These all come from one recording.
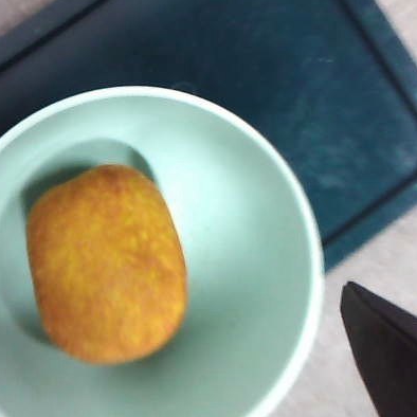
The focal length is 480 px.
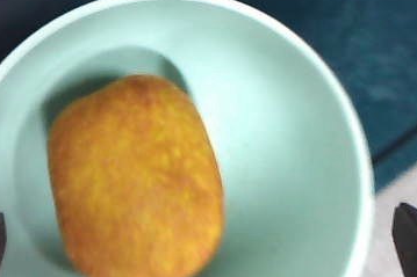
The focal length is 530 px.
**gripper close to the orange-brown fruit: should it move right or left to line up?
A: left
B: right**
A

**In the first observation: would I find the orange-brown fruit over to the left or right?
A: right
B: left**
B

